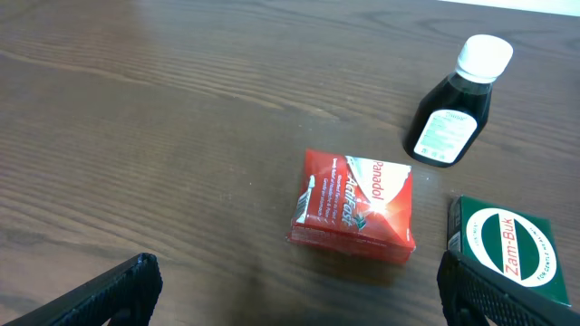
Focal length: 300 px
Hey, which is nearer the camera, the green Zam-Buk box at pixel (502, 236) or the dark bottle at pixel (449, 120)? the green Zam-Buk box
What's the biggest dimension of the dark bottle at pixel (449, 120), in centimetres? 11.1 cm
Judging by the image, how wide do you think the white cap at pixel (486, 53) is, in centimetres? 3.0 cm
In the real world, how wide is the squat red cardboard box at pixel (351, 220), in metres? 0.078 m
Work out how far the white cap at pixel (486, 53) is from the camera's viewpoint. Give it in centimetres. 19.6 cm
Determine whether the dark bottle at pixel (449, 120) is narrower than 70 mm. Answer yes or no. yes
